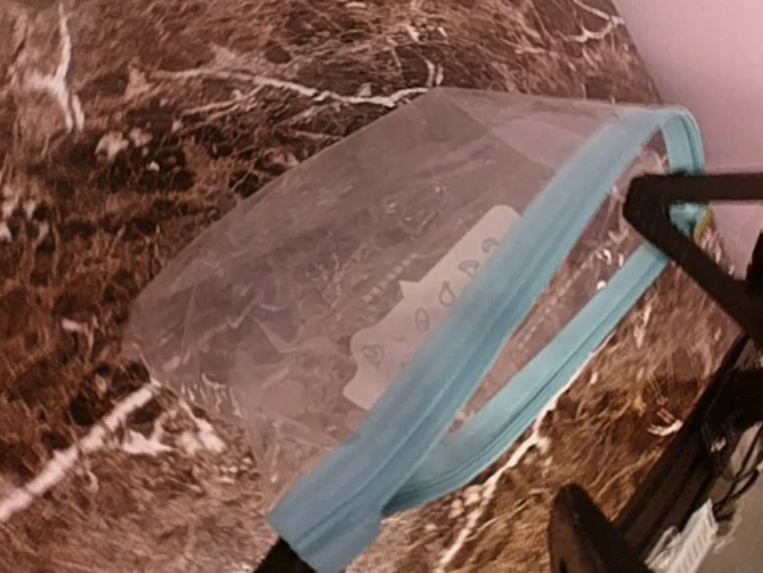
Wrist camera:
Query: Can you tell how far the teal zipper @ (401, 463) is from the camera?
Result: Approximately 9cm.
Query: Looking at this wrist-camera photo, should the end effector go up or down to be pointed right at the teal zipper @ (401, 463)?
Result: Move the hand up.
